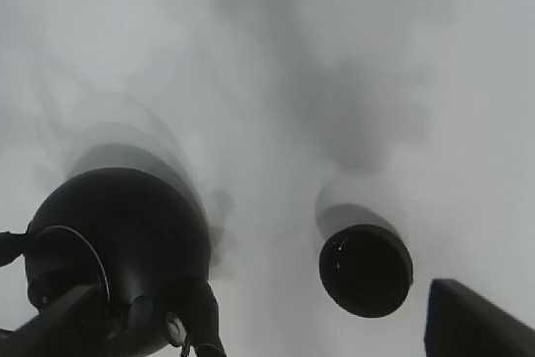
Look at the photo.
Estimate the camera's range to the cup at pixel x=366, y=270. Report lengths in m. Looks like 0.31m.
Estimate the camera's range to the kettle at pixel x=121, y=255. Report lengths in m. Looks like 0.29m.
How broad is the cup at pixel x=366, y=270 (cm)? About 6cm across.
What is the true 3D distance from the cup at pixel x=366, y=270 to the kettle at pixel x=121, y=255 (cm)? 15cm or so.
